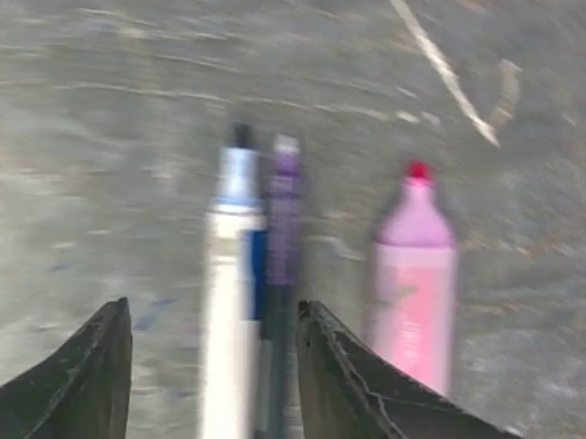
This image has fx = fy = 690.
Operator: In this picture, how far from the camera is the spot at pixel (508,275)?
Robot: The camera sees the spot at pixel (508,275) at a depth of 0.227 m.
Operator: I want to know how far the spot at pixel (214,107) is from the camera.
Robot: The z-distance from the camera to the spot at pixel (214,107) is 0.212 m.
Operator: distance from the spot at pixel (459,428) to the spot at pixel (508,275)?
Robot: The direct distance between the spot at pixel (459,428) and the spot at pixel (508,275) works out to 0.152 m.
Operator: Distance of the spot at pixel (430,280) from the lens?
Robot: Seen from the camera, the spot at pixel (430,280) lies at a depth of 0.211 m.
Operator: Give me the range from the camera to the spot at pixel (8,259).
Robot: The depth of the spot at pixel (8,259) is 0.209 m.
